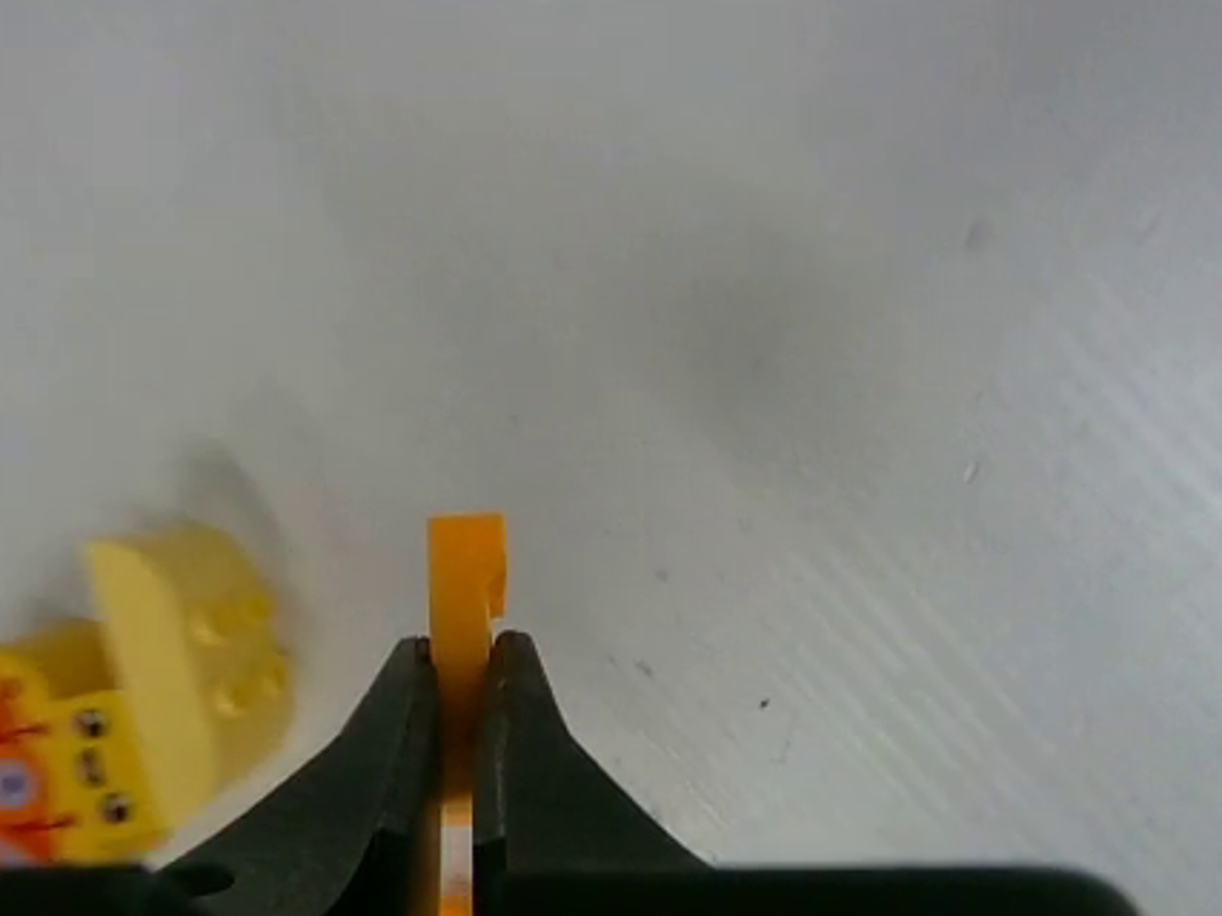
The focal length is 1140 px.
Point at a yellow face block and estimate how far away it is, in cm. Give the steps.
Location: (184, 605)
Endpoints: (166, 534), (231, 781)
Apparent size = √((231 − 166)² + (781 − 534)²) = 255 px
True size ≈ 5.5 cm
Distance from the camera = focal length × true size / apparent size = 1140 × 5.5 / 255 = 24.6 cm
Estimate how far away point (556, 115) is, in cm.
22.4
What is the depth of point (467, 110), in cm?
23.0
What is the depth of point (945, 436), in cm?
20.7
